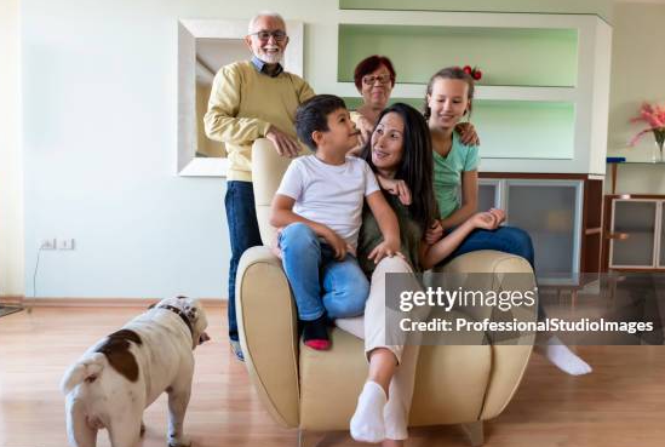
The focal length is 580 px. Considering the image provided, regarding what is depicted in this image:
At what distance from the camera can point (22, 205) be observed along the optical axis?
3704 millimetres

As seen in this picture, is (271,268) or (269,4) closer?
(271,268)

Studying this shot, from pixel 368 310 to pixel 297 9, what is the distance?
8.93ft

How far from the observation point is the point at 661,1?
4.76 m

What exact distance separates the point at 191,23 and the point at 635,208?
3.42 metres

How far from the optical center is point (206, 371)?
243 cm

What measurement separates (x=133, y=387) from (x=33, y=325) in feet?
7.23

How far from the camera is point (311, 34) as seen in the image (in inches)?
147

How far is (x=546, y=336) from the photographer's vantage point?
6.78 feet

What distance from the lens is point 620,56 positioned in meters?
4.80

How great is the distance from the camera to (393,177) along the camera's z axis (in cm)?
187

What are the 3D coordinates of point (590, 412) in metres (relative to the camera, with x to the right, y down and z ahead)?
(0.90, 0.66, 2.07)

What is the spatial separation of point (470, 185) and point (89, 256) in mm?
2634

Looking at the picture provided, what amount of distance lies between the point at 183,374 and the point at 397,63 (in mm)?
3051

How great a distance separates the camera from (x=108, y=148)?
3.69m

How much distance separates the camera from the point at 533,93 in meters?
3.88

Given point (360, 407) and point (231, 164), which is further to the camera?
point (231, 164)

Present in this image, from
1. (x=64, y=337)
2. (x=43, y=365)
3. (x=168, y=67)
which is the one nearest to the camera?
(x=43, y=365)

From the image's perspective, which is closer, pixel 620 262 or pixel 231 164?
pixel 231 164

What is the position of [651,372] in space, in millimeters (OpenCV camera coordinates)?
(1391, 651, 2582)

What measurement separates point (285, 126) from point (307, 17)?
1.47 metres

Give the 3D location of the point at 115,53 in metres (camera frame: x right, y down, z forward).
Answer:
(-1.36, -1.07, 3.65)

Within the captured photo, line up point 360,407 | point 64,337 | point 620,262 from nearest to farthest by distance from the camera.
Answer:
point 360,407, point 64,337, point 620,262
